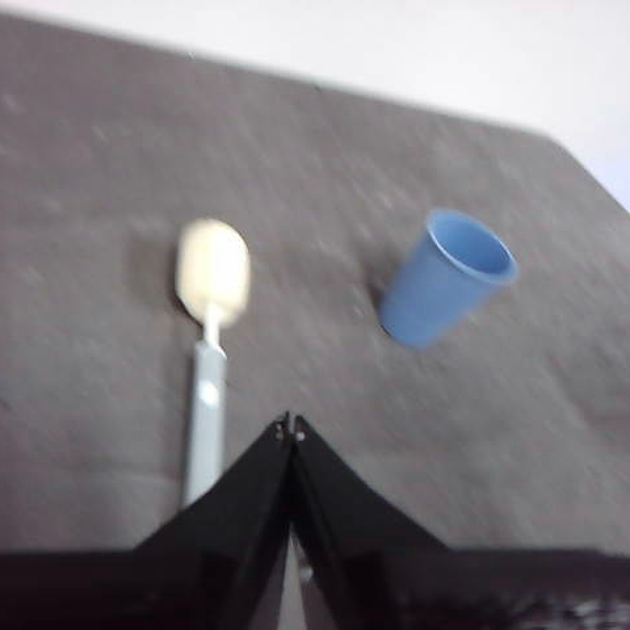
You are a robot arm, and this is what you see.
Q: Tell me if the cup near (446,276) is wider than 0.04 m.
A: Yes
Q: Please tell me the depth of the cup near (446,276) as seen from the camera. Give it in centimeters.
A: 47.1 cm
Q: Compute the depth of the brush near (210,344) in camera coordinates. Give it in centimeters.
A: 42.7 cm
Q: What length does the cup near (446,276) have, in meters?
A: 0.125 m
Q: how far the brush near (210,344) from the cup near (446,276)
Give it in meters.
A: 0.193 m
